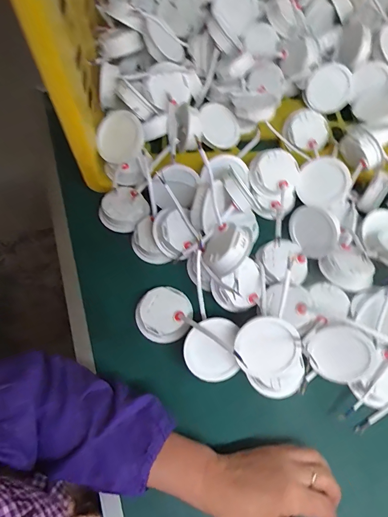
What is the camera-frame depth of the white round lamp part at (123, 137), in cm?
48.2
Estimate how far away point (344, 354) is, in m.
0.392
